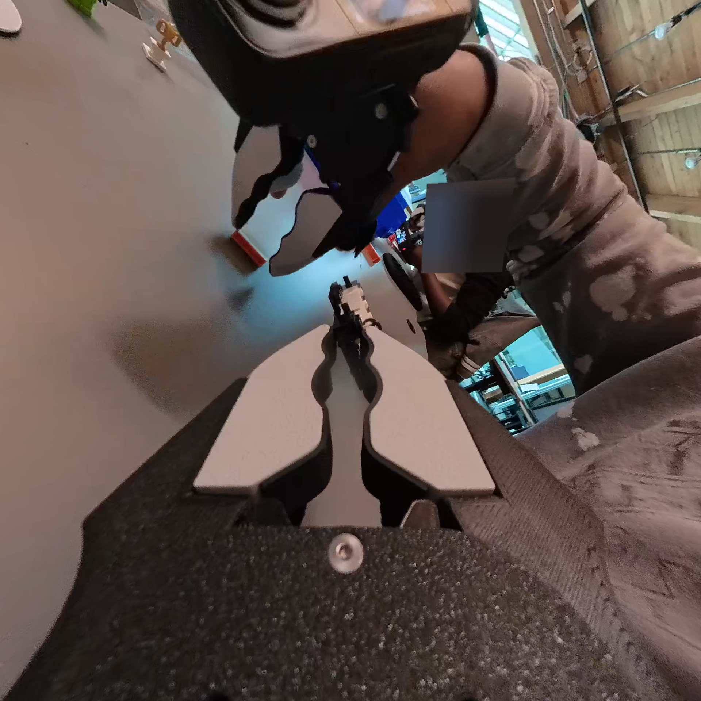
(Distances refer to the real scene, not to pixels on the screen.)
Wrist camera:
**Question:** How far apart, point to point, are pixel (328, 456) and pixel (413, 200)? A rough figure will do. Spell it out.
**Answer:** two hundred twenty-nine centimetres

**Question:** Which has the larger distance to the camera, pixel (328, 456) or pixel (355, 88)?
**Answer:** pixel (355, 88)

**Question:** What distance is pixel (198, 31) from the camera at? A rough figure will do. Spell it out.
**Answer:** eight centimetres

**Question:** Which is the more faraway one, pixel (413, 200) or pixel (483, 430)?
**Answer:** pixel (413, 200)

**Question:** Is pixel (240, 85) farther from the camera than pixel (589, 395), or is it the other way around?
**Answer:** pixel (589, 395)

